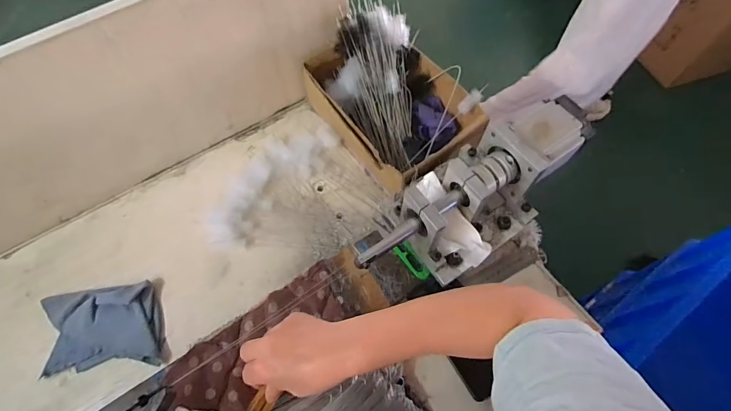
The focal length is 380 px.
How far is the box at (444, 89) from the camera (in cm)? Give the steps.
Opposite edges: (330, 47), (433, 170)
Actual size ≈ 27.0 cm
Apparent size = sqrt((433 - 330)^2 + (170 - 47)^2) = 160 px
Depth = focal length * actual size / apparent size = 380 * 27.0 / 160 = 64.1 cm
